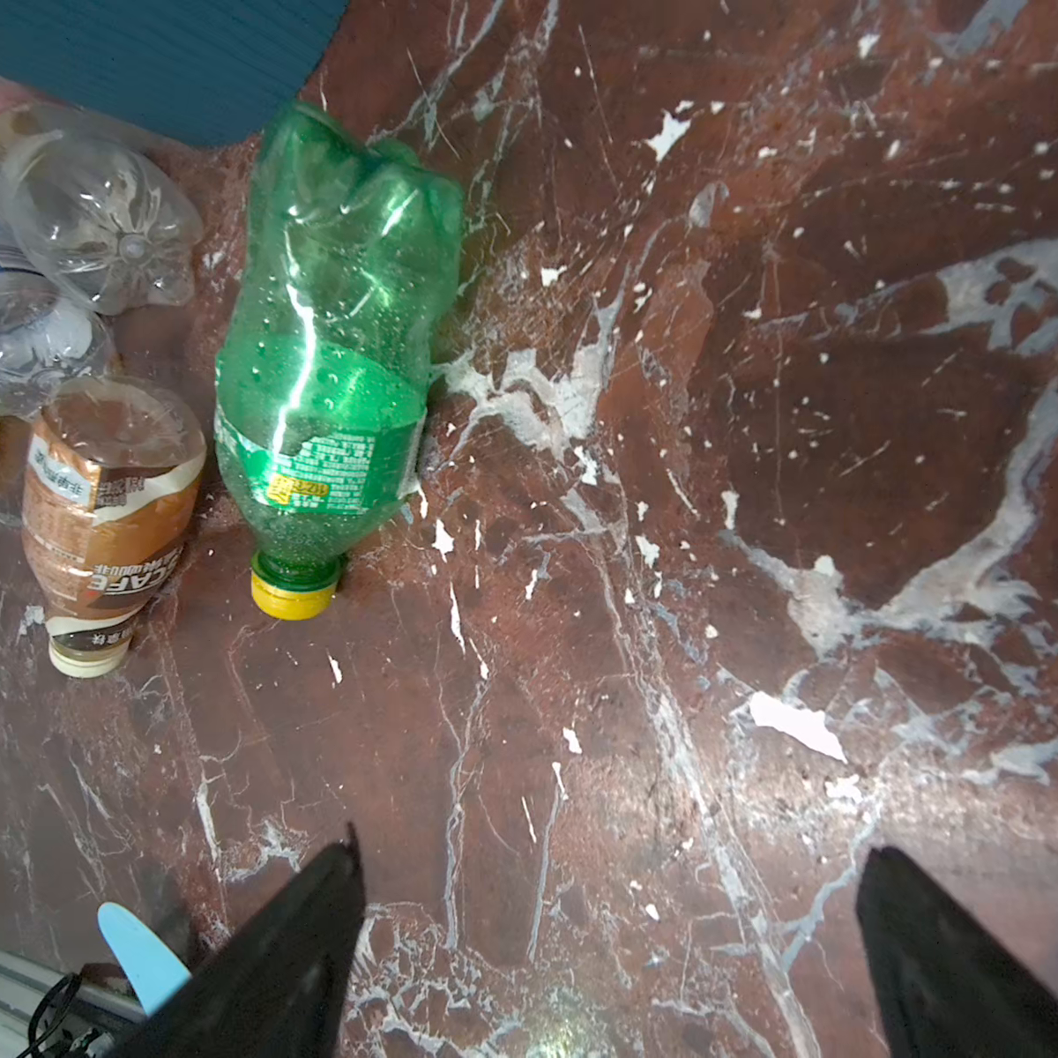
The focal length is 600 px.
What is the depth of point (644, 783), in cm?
18.9
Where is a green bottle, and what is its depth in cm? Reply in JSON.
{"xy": [328, 349], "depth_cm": 16.4}
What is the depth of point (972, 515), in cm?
14.1
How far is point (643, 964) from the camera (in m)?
0.194
